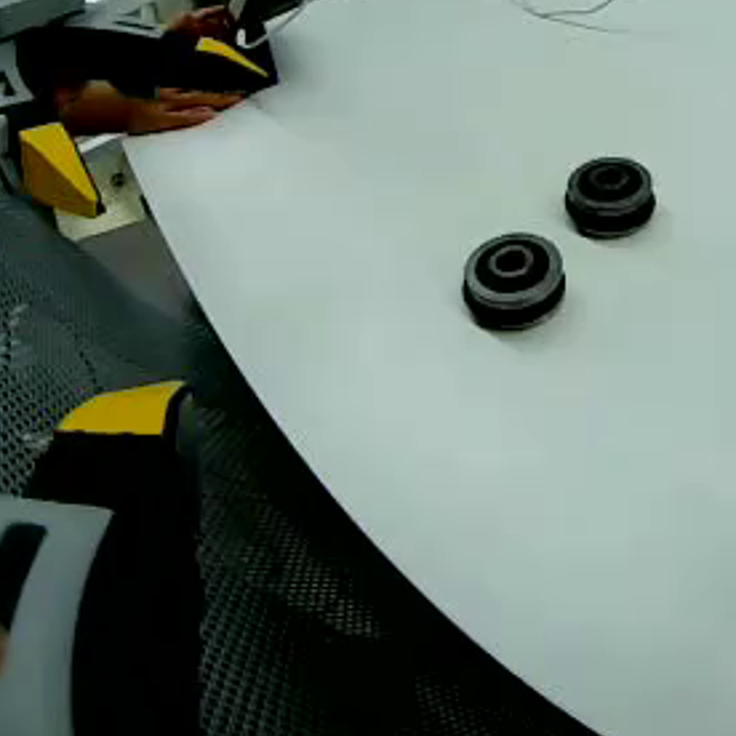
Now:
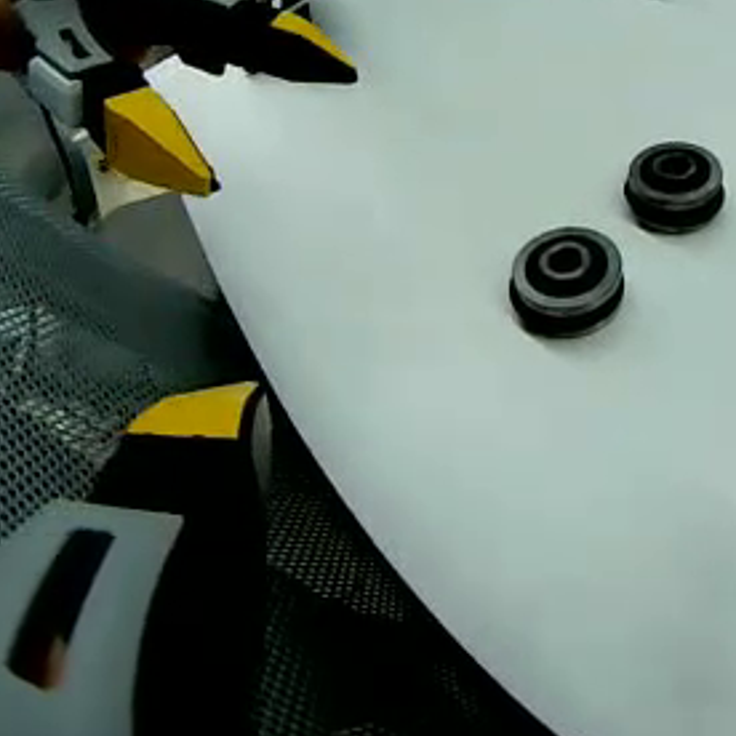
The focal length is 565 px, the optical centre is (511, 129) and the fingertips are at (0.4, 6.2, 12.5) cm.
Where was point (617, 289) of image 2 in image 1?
[558, 285]
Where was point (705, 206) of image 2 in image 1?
[637, 212]
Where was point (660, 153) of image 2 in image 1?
[596, 167]
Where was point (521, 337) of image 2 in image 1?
[472, 331]
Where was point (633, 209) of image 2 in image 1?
[572, 216]
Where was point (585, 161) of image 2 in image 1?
[525, 174]
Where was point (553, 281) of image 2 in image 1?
[500, 279]
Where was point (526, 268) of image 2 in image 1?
[476, 269]
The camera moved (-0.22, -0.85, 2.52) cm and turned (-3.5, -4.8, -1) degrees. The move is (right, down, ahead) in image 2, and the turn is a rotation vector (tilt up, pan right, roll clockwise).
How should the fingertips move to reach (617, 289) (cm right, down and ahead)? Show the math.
Match in image 1: (558, 285)
Lens distortion: small
With the camera's turn undone = (558, 285) rotated by (3.5, 4.8, 1) degrees = (603, 251)
Disparity in y = 251 - 289 = -38 px
Pixels from centre = 251 - 129 = 122 px
Depth = (focal length * move down - pixels from centre * move ahead) / disparity = (565 * (-0.85) - 122 * 2.52) / (-38) = (-480.25 - 307.44) / (-38) = -787.69 / (-38) = 20.7 cm
Right of the camera ≈ 4.0 cm
Down from the camera ≈ 6.1 cm
Offset = (right, down, depth) - fingertips = (4.0, 6.1, 20.7) - (0.4, 6.2, 12.5) = (3.6, -0.1, 8.2) cm
Between the fingers? no
